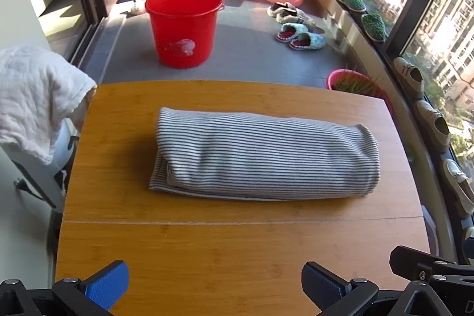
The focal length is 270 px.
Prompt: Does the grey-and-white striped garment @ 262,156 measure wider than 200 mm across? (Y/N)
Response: N.

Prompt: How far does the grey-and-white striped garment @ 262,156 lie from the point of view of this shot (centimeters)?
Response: It's 34.2 cm away.

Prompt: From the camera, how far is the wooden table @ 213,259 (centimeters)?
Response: About 34.3 cm.

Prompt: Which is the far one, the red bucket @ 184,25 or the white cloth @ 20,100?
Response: The red bucket is the farther one.

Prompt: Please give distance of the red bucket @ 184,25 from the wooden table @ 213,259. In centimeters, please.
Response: It's about 98.8 cm.

